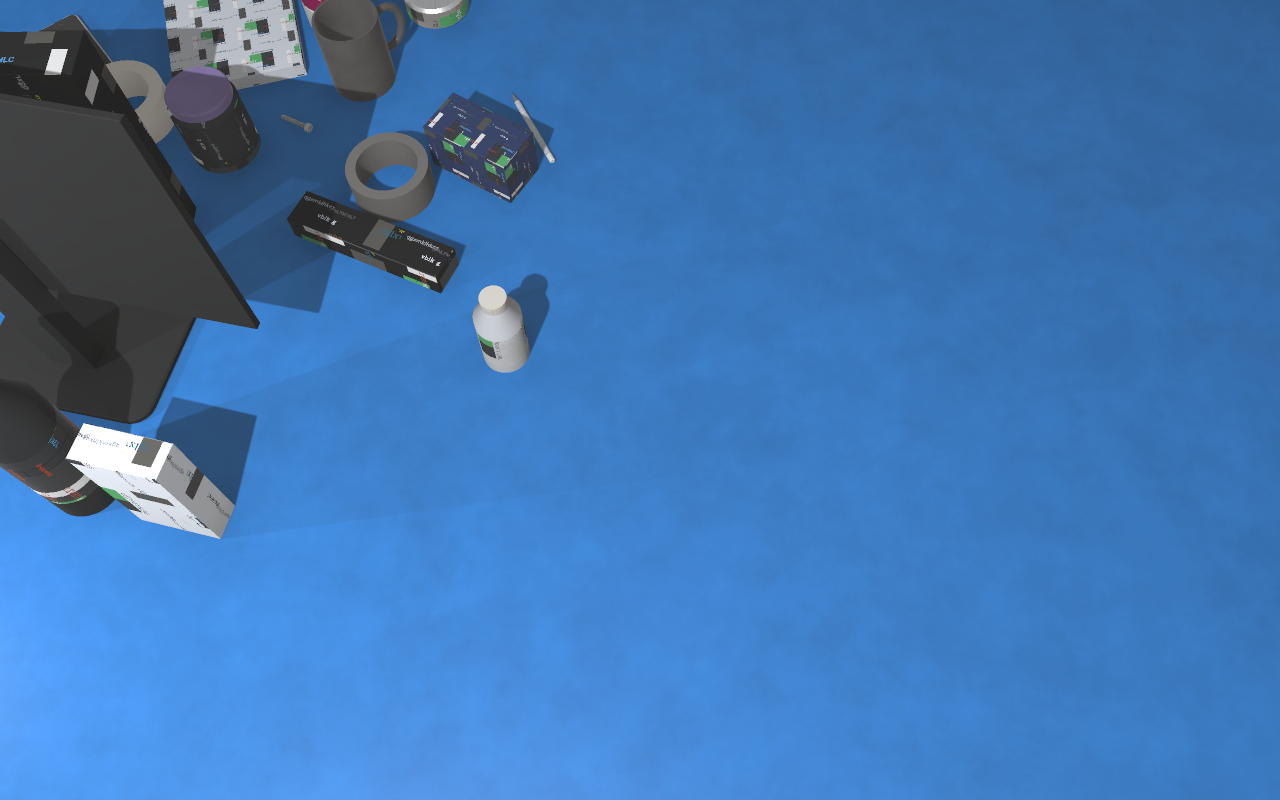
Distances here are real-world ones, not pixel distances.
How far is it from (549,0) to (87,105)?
644 millimetres

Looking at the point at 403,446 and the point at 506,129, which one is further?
the point at 506,129

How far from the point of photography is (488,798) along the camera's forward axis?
1058 millimetres

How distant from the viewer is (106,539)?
46.37 inches

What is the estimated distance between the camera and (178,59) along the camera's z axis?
56.99 inches

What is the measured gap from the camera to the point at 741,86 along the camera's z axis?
1.441 m

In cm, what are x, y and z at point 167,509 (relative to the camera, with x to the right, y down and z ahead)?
(-48.2, 11.2, 111.4)

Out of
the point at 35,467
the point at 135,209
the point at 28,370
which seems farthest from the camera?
the point at 28,370

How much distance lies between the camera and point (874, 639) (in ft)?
3.674

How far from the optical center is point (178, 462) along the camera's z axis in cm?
105.6

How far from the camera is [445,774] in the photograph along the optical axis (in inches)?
42.04

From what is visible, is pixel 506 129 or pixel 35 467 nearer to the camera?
pixel 35 467

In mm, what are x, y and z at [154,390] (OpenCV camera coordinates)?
(-553, -11, 1244)

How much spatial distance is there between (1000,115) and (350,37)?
2.804ft

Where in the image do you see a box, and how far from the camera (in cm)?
[373, 241], 129.8 cm

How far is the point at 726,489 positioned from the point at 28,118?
2.421 feet

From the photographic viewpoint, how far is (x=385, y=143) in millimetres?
1353

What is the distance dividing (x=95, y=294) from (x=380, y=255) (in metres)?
0.308
